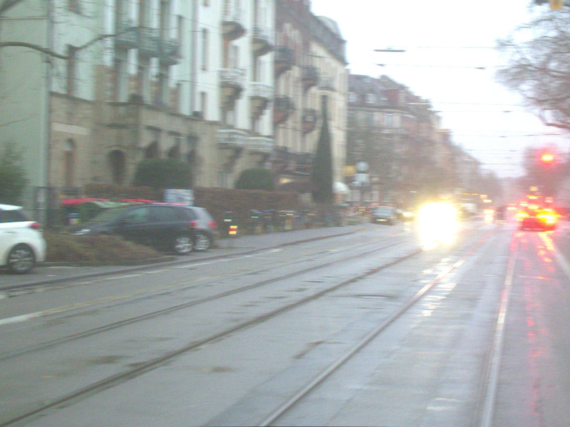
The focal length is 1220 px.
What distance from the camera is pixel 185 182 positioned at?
45.8 metres

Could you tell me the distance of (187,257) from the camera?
105ft

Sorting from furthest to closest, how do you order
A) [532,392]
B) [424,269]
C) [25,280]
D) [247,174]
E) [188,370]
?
[247,174], [424,269], [25,280], [188,370], [532,392]

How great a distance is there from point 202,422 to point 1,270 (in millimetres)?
17502

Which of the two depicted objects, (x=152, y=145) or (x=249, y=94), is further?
(x=249, y=94)

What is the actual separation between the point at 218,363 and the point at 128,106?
39772 millimetres

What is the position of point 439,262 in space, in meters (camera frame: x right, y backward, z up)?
(4.09, -32.39, -1.28)

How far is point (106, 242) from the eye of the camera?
94.4 feet

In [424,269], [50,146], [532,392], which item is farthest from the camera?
[50,146]

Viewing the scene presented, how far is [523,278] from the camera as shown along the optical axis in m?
26.5

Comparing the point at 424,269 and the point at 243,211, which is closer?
the point at 424,269

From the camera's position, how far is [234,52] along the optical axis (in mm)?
70992

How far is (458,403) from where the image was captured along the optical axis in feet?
31.2

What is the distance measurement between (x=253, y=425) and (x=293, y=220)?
51.2 metres

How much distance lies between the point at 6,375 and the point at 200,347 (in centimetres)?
282

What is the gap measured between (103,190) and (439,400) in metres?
36.8

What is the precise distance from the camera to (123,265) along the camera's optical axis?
1085 inches

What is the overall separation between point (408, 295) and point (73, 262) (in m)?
9.79

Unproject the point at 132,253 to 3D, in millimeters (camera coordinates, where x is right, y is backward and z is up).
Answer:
(-3594, -28732, -941)

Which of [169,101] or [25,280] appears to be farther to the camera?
[169,101]

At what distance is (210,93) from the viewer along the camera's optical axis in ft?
216

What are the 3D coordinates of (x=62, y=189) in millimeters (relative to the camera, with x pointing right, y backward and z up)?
(-7729, -42317, 828)

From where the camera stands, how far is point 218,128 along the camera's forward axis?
2705 inches
